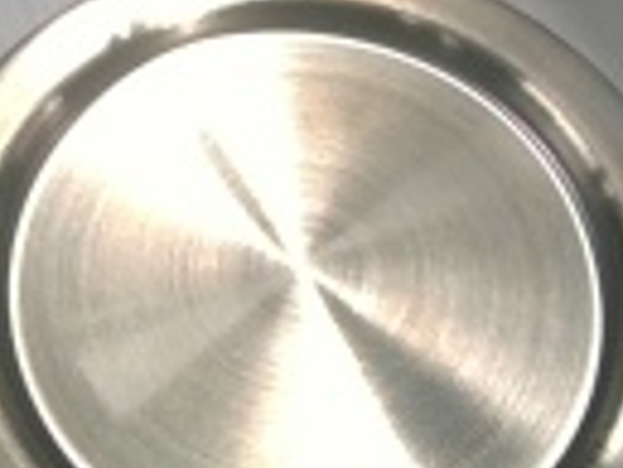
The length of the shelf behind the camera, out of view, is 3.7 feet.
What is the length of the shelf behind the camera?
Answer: 3.7 feet
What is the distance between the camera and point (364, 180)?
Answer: Approximately 3.4 inches.
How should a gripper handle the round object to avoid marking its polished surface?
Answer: Hold it gently by the outer rim with soft, clean pads so the shiny surface doesn't get scratched.
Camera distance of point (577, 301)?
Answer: Approximately 3.3 inches.
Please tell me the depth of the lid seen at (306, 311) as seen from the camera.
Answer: Approximately 3.2 inches.
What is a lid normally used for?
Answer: A lid is normally used to cover a container and keep its contents in.
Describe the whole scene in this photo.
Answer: A round, silvery metal object fills most of the view, seen close up. Its flat brushed face has fine circular lines and bright and dark wedges of reflected light meeting at the centre. A shiny rim and a dark ring surround the face, with bits of grey background at the top corners.
